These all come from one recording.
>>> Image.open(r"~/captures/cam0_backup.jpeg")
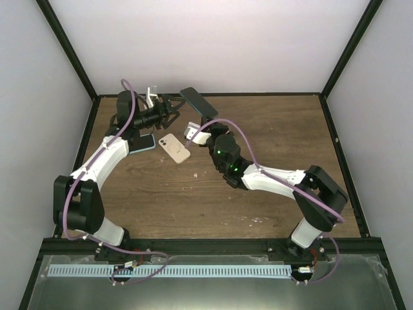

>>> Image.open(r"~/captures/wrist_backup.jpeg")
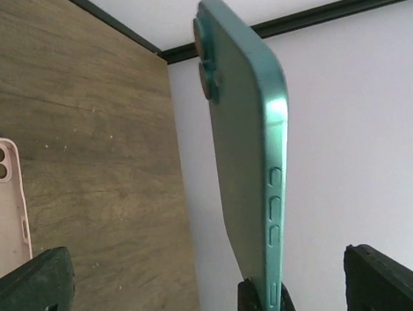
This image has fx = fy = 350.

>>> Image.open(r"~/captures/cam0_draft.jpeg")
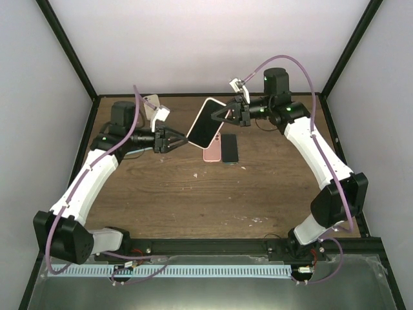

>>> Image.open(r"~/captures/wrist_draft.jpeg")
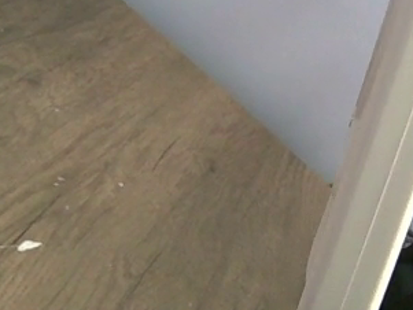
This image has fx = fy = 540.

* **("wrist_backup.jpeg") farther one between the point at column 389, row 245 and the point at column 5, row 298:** the point at column 389, row 245
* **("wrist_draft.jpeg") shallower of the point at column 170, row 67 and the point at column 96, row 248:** the point at column 96, row 248
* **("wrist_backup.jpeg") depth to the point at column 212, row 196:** 84 cm
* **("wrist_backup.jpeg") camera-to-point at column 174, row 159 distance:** 78 cm
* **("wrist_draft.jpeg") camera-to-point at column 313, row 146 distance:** 84 cm
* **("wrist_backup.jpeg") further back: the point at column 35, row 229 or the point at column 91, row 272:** the point at column 91, row 272
